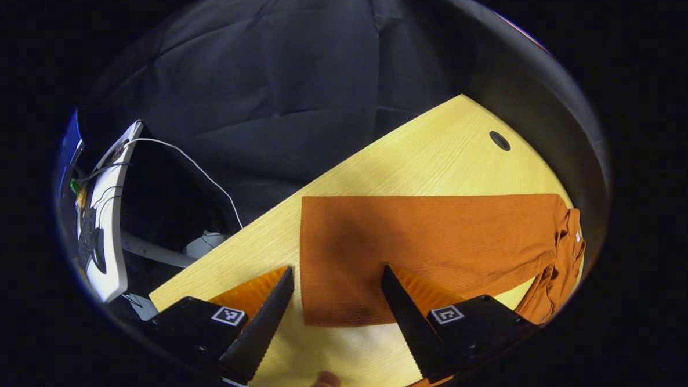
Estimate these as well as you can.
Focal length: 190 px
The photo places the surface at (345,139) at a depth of 550 millimetres.
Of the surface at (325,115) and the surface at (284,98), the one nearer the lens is the surface at (284,98).
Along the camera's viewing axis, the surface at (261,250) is 138 millimetres out.
